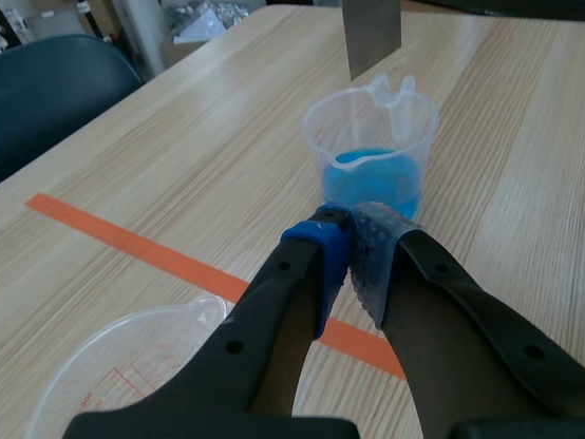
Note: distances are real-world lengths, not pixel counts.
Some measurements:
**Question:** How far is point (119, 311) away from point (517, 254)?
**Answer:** 0.300 m

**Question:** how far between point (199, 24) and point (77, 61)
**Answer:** 1.857 m

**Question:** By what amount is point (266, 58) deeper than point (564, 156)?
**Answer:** 0.247 m

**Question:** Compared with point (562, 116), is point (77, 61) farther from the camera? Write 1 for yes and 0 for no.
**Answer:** 1

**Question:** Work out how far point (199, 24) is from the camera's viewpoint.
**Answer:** 2.242 m

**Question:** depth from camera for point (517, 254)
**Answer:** 0.295 m

